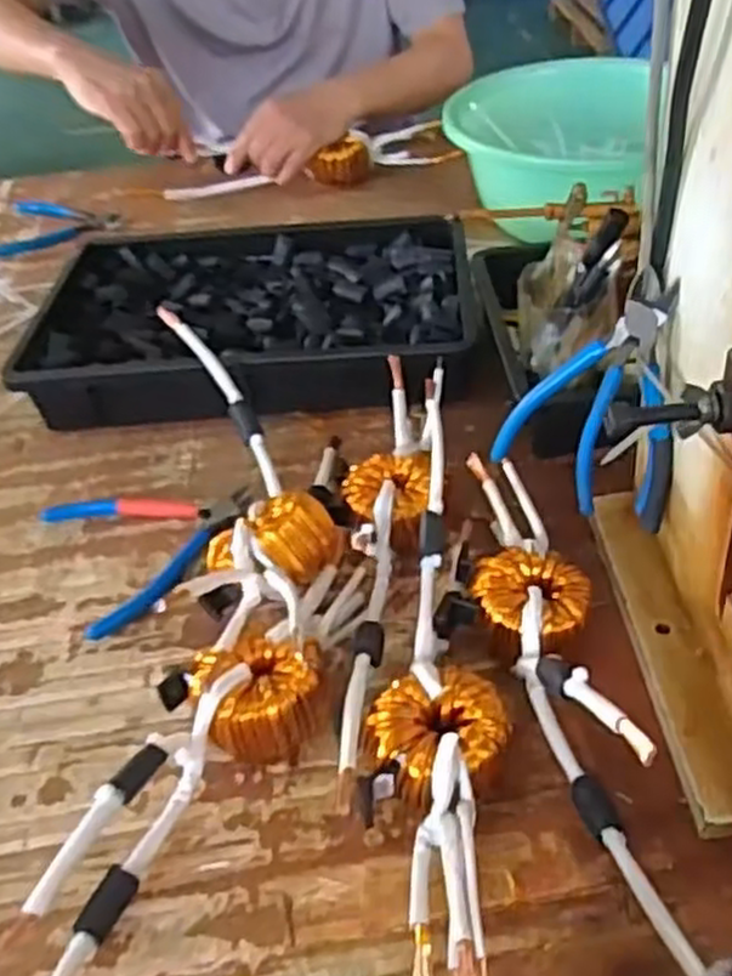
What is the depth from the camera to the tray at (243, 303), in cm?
77.9
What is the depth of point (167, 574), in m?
0.608
